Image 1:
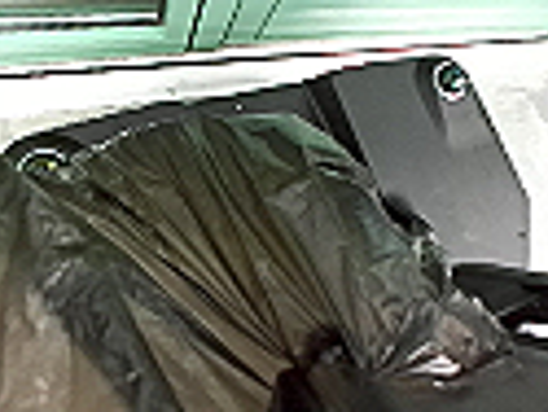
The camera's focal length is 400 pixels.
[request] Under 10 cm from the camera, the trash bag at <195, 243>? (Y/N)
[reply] N
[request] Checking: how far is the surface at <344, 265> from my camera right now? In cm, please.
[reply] 13 cm
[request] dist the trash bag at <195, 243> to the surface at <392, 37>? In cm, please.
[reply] 95 cm
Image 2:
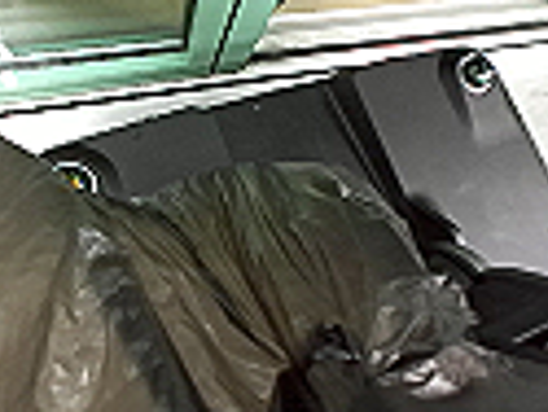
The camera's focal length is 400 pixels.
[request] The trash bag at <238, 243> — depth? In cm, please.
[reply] 16 cm
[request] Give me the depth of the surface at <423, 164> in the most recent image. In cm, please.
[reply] 53 cm
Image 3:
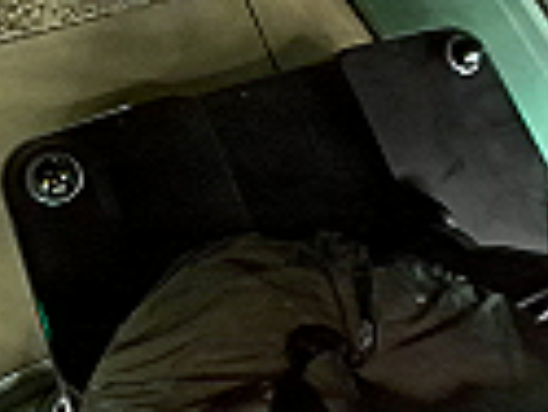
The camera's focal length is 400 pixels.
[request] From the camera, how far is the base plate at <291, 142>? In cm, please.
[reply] 48 cm
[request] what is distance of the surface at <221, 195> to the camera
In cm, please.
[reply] 43 cm
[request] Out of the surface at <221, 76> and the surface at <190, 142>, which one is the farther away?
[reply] the surface at <221, 76>
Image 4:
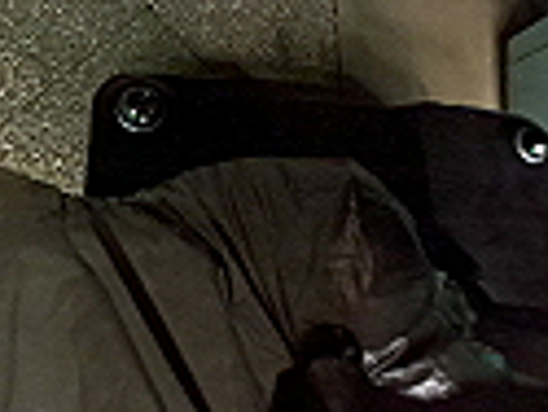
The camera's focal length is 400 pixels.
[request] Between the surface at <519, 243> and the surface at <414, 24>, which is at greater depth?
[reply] the surface at <414, 24>
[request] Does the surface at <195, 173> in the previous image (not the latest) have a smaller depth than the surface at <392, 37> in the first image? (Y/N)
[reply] Y
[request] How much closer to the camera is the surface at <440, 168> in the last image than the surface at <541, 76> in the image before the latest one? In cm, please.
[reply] 11 cm
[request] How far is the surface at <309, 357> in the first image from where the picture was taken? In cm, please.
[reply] 12 cm
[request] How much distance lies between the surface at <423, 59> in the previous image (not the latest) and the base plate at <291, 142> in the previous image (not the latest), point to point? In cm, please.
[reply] 22 cm
